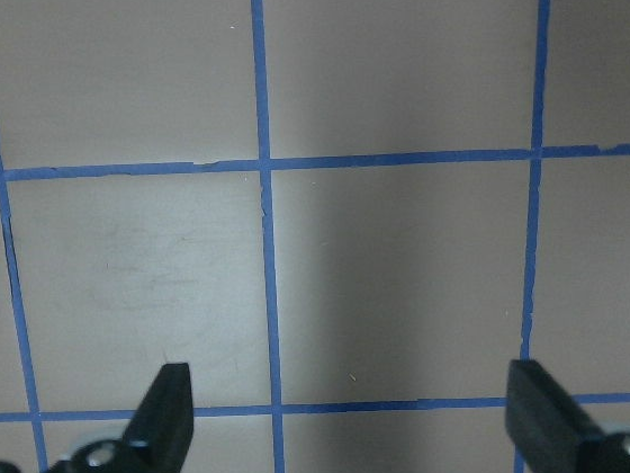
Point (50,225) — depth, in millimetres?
~479 millimetres
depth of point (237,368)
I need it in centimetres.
~50.6 centimetres
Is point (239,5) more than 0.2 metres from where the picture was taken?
yes
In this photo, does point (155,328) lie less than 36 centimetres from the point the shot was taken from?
no
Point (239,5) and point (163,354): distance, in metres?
~0.323 metres
